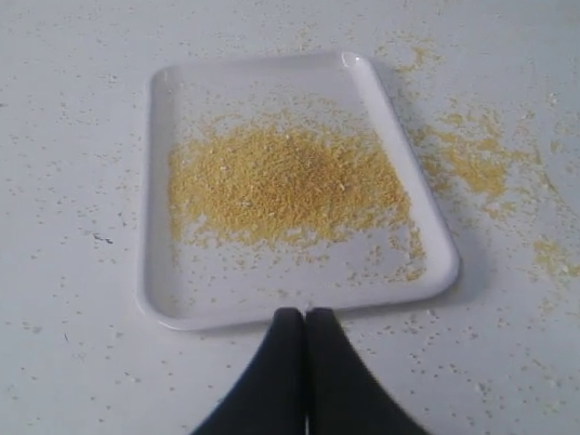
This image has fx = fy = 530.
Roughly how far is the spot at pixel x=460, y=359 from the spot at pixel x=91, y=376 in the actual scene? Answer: Close to 19.6 cm.
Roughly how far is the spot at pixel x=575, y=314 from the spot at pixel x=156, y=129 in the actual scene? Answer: Close to 31.1 cm.
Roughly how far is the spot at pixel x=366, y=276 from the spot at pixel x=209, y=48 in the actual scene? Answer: Close to 28.3 cm.
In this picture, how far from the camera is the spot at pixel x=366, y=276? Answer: 32.3 cm or so.
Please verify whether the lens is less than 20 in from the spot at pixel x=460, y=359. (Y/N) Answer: Y.
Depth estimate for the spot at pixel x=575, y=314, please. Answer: 30.8 cm from the camera.
